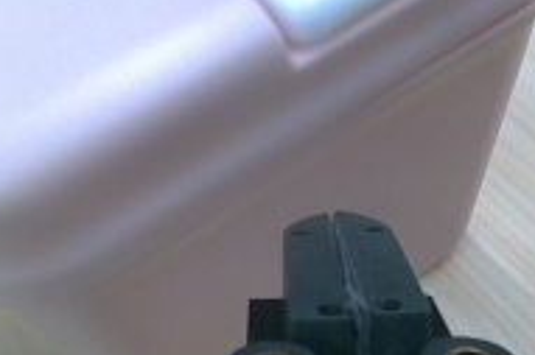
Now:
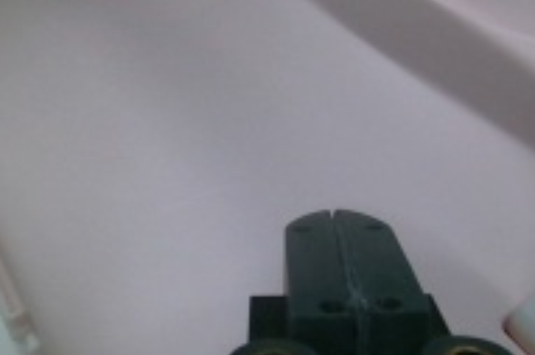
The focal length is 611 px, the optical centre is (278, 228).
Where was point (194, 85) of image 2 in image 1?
out of view
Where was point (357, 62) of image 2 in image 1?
out of view
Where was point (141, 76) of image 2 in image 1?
out of view
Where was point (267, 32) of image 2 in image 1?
out of view
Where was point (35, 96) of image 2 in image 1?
out of view
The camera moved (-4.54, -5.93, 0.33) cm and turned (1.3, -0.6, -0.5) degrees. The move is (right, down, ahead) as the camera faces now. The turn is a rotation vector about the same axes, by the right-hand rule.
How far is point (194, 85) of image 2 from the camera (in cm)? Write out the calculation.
Match in image 1: out of view, so can't triangulate
Estimated depth: about 17.1 cm
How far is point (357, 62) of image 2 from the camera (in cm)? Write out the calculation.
Match in image 1: out of view, so can't triangulate
Estimated depth: about 17.0 cm
